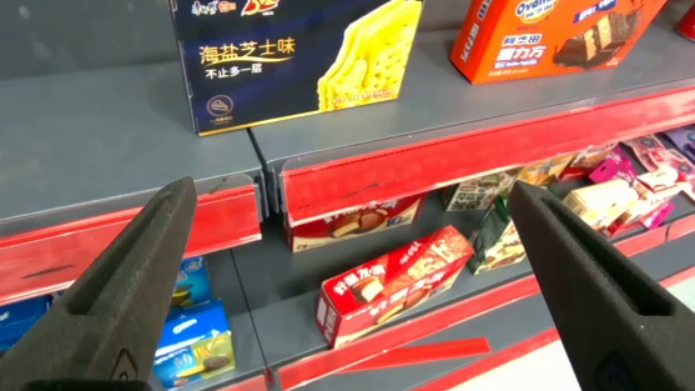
### how much further is the spot at pixel 212,387 than the spot at pixel 689,110 from the cam
Use a full sentence.
The depth gap between the spot at pixel 689,110 and the farther spot at pixel 212,387 is 13.0 cm.

### Of the spot at pixel 141,257 and the spot at pixel 124,36, which has the smaller depth? Use a full sentence.
Of the spot at pixel 124,36 and the spot at pixel 141,257, the one nearer the lens is the spot at pixel 141,257.

### Give the depth of the spot at pixel 513,130 relative to the camera. Use a full sentence.
The depth of the spot at pixel 513,130 is 32.2 cm.

### Tell me the distance between the spot at pixel 124,36 and the spot at pixel 689,110. Use a full sentence.
Going straight from the spot at pixel 124,36 to the spot at pixel 689,110 covers 53.2 cm.

### Which is the more faraway one, the spot at pixel 397,54 or the spot at pixel 554,180? Use a full sentence.
For the spot at pixel 397,54 versus the spot at pixel 554,180, the deeper object is the spot at pixel 554,180.

### Distance between the spot at pixel 397,54 and the spot at pixel 141,257 please
Use a full sentence.
The Euclidean distance from the spot at pixel 397,54 to the spot at pixel 141,257 measures 24.3 cm.

### Can you measure the spot at pixel 513,130 to the spot at pixel 212,387? Use a full sentence.
The spot at pixel 513,130 and the spot at pixel 212,387 are 49.3 cm apart.

